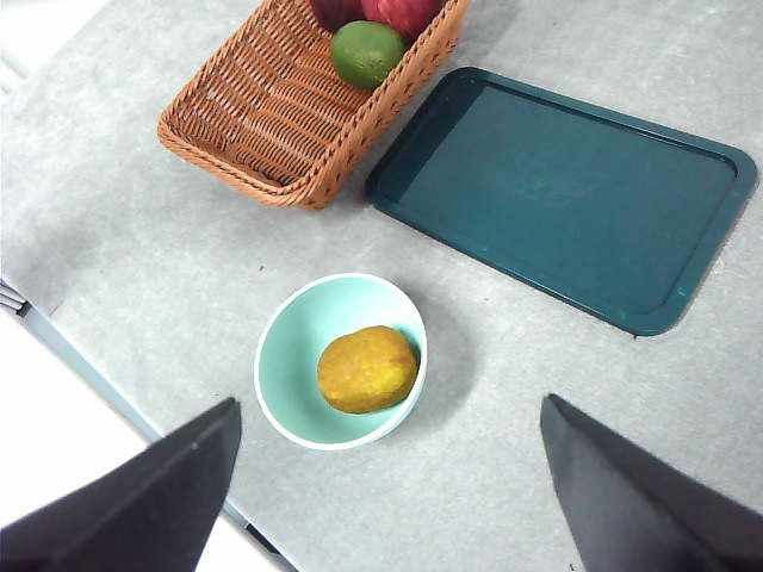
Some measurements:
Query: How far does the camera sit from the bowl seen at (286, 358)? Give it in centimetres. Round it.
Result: 38 centimetres.
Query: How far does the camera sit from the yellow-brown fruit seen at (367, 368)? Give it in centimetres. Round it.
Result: 35 centimetres.
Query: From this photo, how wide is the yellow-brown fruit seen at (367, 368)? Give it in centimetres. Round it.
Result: 7 centimetres.
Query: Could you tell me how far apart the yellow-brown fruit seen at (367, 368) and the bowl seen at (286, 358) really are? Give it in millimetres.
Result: 66 millimetres.
